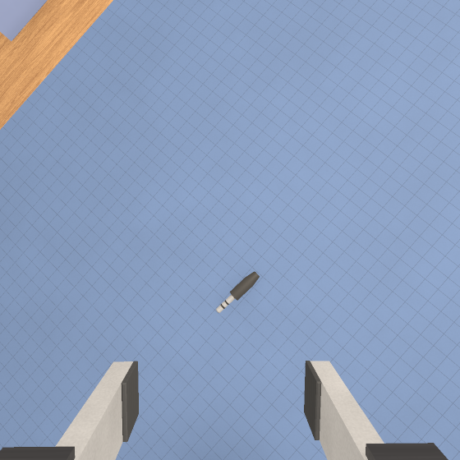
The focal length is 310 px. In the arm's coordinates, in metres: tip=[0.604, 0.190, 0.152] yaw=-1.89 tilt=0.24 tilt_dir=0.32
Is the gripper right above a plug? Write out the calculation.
Plug: at (239, 290)
Going straight down, the gripper lands at: (237, 346)
Offset right in the picture ~ 0.002 m
Offset up in the picture ~ 0.035 m
Picture right, in the arm's axes = (cos(yaw), sin(yaw)) = (cos(-1.89), sin(-1.89)) = (-0.314, -0.949)
Picture up, in the arm's axes = (-sin(yaw), cos(yaw)) = (0.949, -0.314)
Move = offset right * picture right + offset up * picture up = 0.002 * (-0.314, -0.949) + 0.035 * (0.949, -0.314) = (0.033, -0.013) m
New position = tip + move = (0.604, 0.190) + (0.033, -0.013) = (0.637, 0.177) m
Distance to move = sqrt(0.033**2 + (-0.013)**2) = 0.035 m
Lined up (within 0.02 m)? 0.035 >= 0.02, so no
